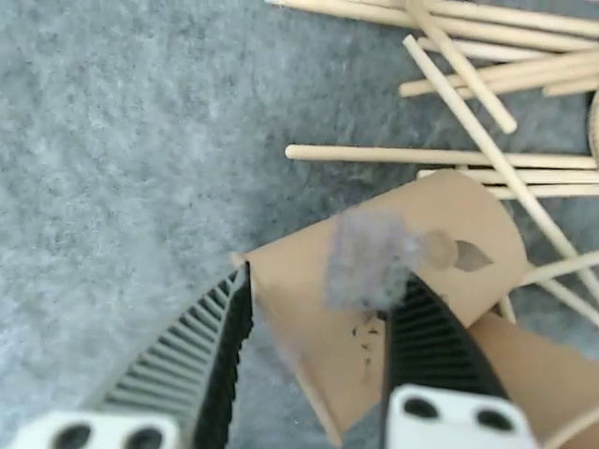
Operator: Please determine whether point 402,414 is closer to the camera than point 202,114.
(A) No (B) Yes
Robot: B
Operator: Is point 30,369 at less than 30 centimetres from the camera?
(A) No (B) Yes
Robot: B
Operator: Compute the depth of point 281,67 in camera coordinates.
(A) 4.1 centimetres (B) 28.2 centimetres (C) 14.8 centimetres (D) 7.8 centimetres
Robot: C
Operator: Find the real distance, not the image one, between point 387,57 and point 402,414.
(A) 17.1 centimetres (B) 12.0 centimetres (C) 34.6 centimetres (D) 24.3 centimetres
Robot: B
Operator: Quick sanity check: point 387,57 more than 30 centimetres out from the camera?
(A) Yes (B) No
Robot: B
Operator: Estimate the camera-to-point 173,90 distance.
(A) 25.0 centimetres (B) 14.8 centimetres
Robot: B
